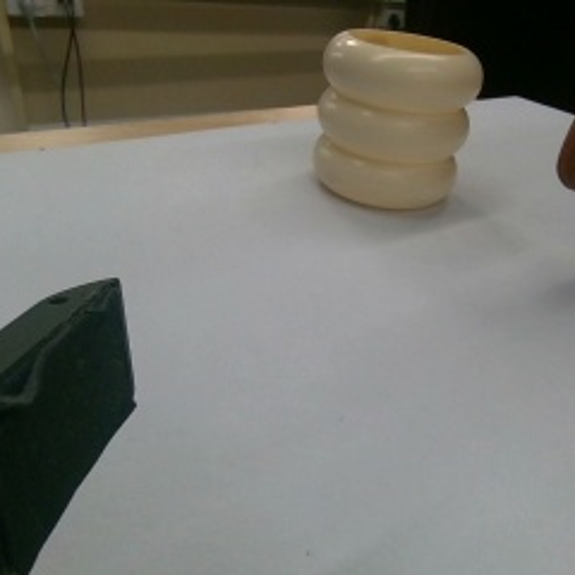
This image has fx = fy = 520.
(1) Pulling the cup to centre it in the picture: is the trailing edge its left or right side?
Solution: right
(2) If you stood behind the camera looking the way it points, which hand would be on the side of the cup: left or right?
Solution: right
